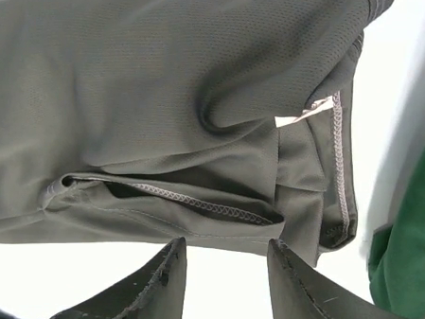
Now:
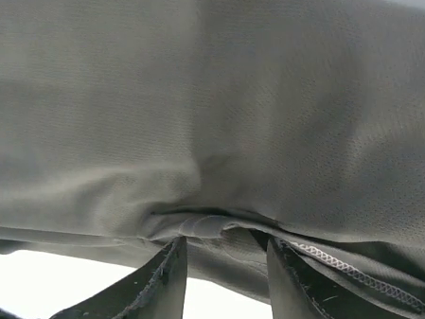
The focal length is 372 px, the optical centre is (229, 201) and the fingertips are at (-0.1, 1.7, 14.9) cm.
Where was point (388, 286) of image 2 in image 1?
[227, 208]
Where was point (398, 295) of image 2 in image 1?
[239, 214]
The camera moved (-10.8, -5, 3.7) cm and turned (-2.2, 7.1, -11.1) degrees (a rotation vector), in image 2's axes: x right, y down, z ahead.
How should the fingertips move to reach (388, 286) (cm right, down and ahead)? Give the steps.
In image 1: (227, 208)
Lens distortion: small
Without the rotation = (227, 208) rotated by (2.2, -7.1, 11.1) degrees = (181, 189)
Shift in x = 181 - 388 = -207 px
Pixels from centre = 181 - 229 = -48 px
Depth = (focal length * move right - pixels from centre * move ahead) / shift = (372 * (-10.8) - (-48) * 3.7) / (-207) = (-4017.6 - (-177.6)) / (-207) = -3840 / (-207) = 18.6 cm
Right of the camera = (x - centre x) * depth / focal length = (388 - 229) * 18.6 / 372 = 8.0 cm
Down from the camera = (y - centre y) * depth / focal length = (286 - 201) * 18.6 / 372 = 4.3 cm
Offset = (right, down, depth) - fingertips = (8.0, 4.3, 18.6) - (-0.1, 1.7, 14.9) = (8.1, 2.6, 3.7) cm
Between the fingers? no
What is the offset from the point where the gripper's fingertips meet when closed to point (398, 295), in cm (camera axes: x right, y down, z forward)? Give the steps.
In image 1: (239, 214)
Lens distortion: small
Without the rotation = (239, 214) rotated by (2.2, -7.1, 11.1) degrees = (192, 197)
Shift in x = 192 - 398 = -206 px
Pixels from centre = 192 - 229 = -37 px
Depth = (focal length * move right - pixels from centre * move ahead) / shift = (372 * (-10.8) - (-37) * 3.7) / (-206) = (-4017.6 - (-136.9)) / (-206) = -3880.7 / (-206) = 18.8 cm
Right of the camera ≈ 8.7 cm
Down from the camera ≈ 4.8 cm
Offset = (right, down, depth) - fingertips = (8.7, 4.8, 18.8) - (-0.1, 1.7, 14.9) = (8.8, 3.1, 3.9) cm
Between the fingers? no
